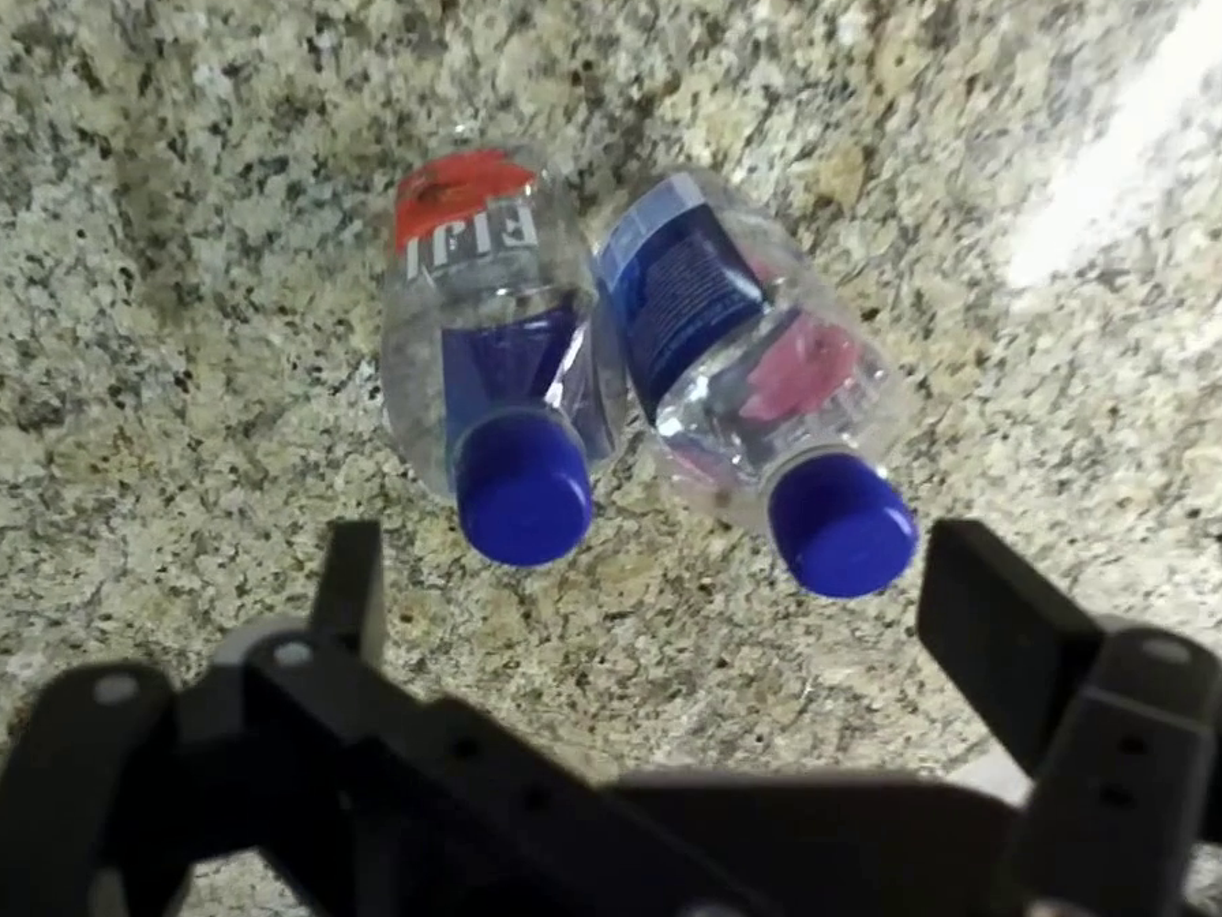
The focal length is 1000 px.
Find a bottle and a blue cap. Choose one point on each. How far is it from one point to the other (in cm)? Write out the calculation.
Bottle: pixel (778, 403), depth ≈ 25.6 cm
Blue cap: pixel (844, 530), depth ≈ 23.0 cm
Offset across the image ≈ 3.2 cm
Depth offset = 25.6 − 23.0 = 2.6 cm
Distance = √(offset across the image² + depth offset²) = √(3.2² + 2.6²) = 4.1 cm
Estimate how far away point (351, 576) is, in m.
0.141
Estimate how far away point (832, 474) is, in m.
0.237
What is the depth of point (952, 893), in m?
0.082
